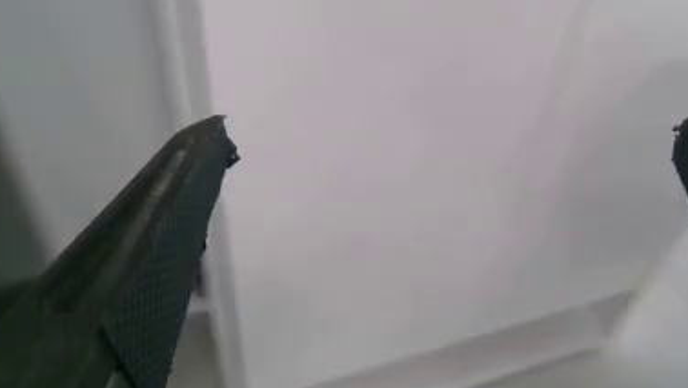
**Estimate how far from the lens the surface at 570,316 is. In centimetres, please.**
79 centimetres.

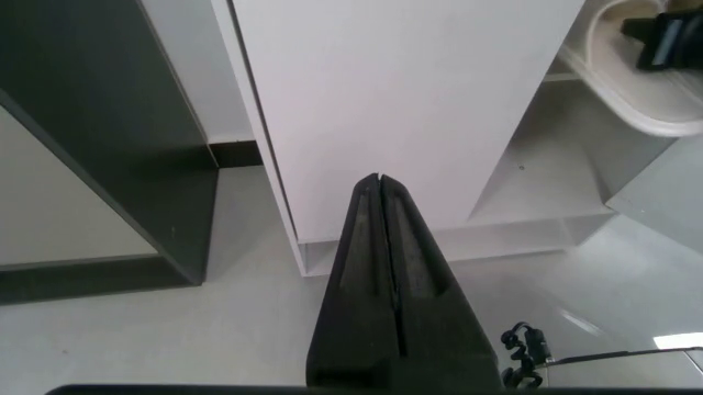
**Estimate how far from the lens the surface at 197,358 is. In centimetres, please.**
54 centimetres.

